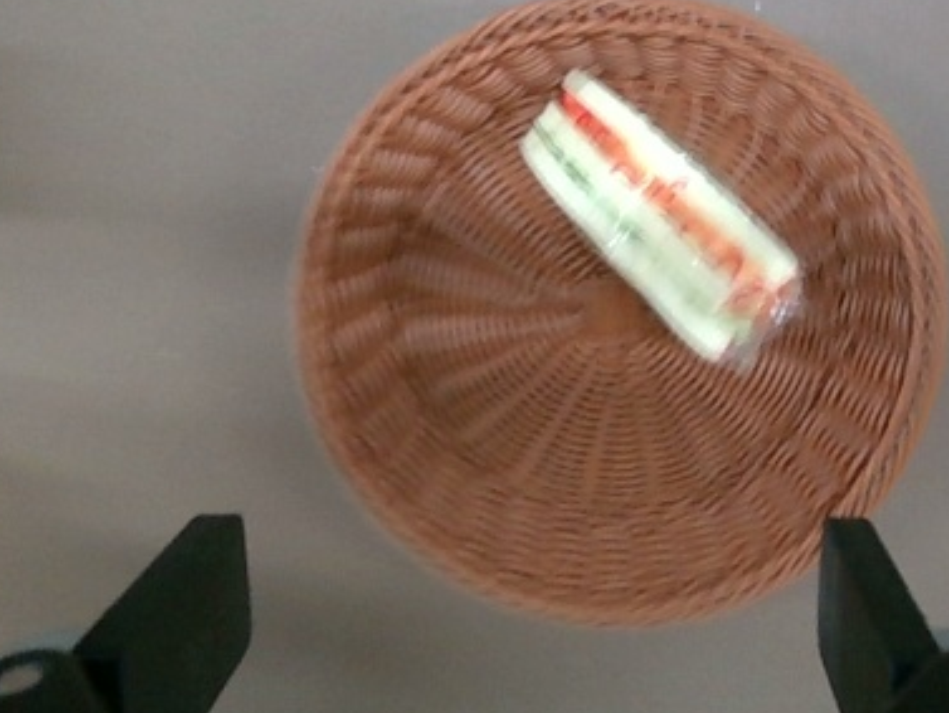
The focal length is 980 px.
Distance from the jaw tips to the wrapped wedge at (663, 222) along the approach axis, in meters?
0.226
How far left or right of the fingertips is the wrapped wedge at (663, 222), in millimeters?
right: 33
